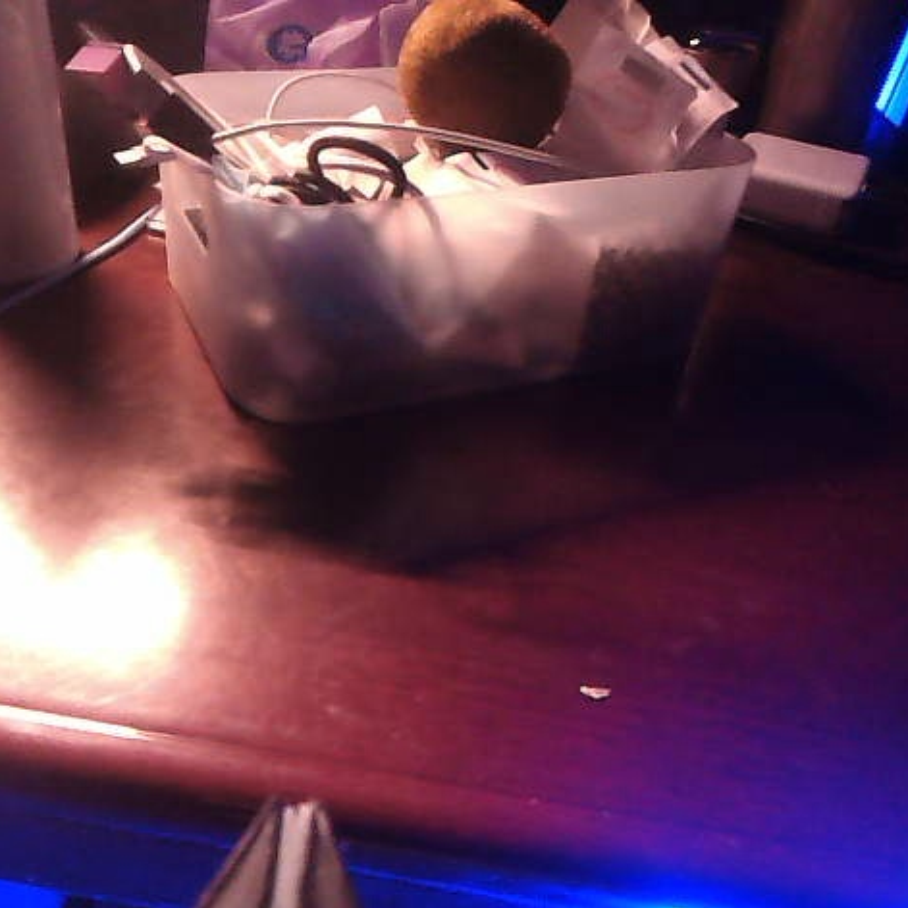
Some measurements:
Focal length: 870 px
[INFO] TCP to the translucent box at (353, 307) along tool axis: 9 in.
